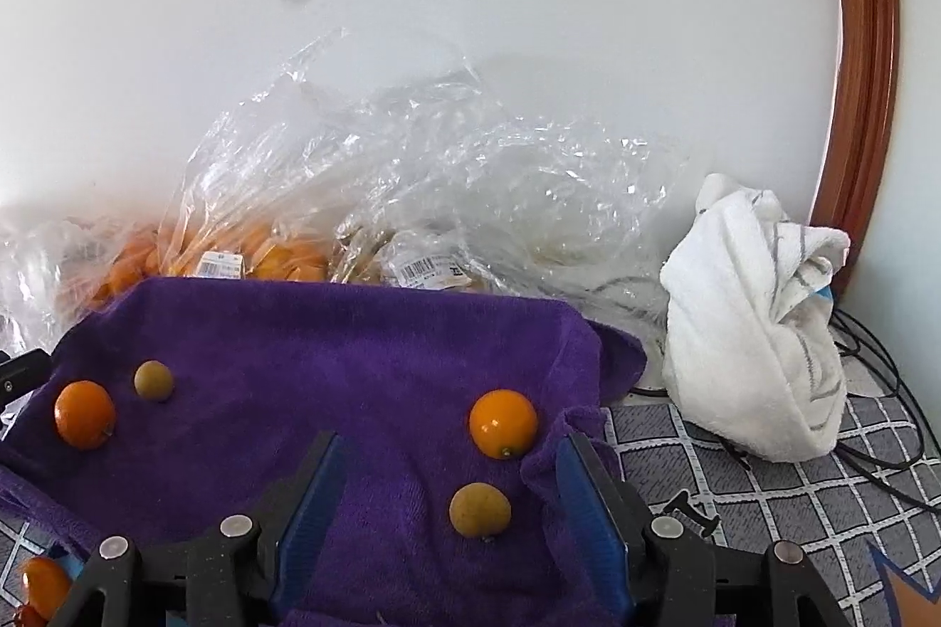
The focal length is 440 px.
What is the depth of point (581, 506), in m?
0.091
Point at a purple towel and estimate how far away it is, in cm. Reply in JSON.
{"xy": [270, 362], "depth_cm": 26.8}
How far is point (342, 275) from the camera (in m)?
0.314
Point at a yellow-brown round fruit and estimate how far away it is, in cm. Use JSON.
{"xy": [480, 507], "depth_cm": 17.0}
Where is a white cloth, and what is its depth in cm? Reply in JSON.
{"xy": [753, 366], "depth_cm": 18.8}
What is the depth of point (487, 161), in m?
0.316
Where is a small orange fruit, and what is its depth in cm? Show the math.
Pixel: (504, 420)
Endpoints: (503, 389), (503, 459)
Apparent size = 459 - 389 = 70 px
True size ≈ 3.4 cm
Depth = focal length * true size / apparent size = 440 * 3.4 / 70 = 21.4 cm
